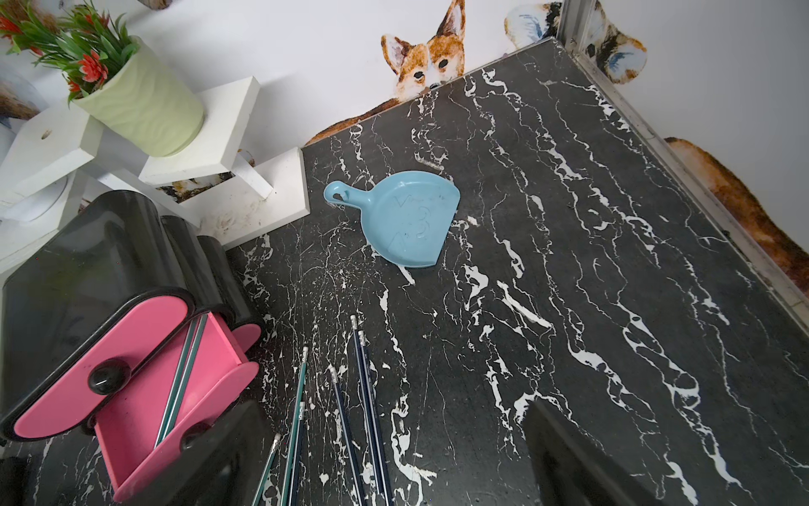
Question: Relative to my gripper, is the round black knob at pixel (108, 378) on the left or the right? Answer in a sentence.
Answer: From the hand's current position, the round black knob at pixel (108, 378) is to the left.

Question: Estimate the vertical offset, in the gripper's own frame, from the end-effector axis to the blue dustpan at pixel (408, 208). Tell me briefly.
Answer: Shift 4.3 cm down.

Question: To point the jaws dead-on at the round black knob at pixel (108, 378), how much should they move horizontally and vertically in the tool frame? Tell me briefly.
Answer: Move the gripper 27.5 cm left and 13.1 cm down.

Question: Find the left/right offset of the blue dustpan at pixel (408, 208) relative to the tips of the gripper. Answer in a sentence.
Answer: In the left-right direction, the blue dustpan at pixel (408, 208) is displaced from the claw by 2.1 cm right.

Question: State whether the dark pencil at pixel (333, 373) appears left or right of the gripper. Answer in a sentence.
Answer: From the hand's current position, the dark pencil at pixel (333, 373) is to the left.

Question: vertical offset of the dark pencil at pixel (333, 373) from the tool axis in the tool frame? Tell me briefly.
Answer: It's 20.1 cm down.

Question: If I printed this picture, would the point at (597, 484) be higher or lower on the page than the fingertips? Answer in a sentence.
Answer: In the picture, the point at (597, 484) appears lower than the fingertips.

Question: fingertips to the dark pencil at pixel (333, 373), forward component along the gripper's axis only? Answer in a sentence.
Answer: The approach-axis offset between the TCP and the dark pencil at pixel (333, 373) is 20.1 cm.

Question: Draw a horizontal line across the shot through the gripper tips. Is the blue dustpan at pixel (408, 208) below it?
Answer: No.

